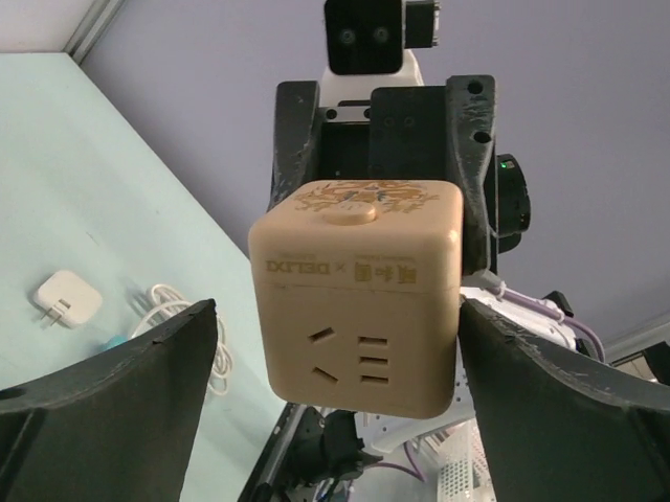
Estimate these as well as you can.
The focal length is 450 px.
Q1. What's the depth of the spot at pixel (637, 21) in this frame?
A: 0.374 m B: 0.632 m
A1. B: 0.632 m

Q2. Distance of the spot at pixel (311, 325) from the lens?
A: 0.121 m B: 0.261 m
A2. A: 0.121 m

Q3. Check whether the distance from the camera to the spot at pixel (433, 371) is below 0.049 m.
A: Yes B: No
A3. B: No

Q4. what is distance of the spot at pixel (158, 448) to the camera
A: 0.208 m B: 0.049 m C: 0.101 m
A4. C: 0.101 m

